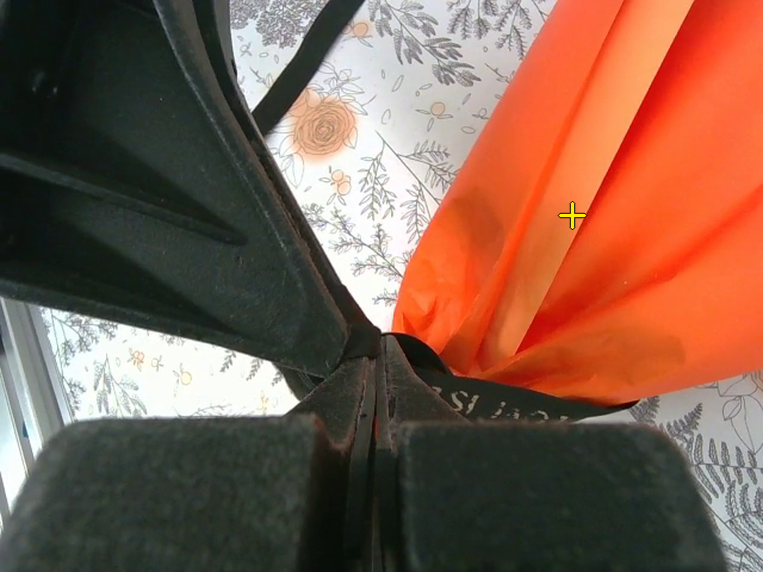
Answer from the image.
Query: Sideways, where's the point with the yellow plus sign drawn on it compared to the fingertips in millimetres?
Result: right 84
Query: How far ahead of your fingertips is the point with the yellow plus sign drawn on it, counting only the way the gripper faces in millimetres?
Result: 74
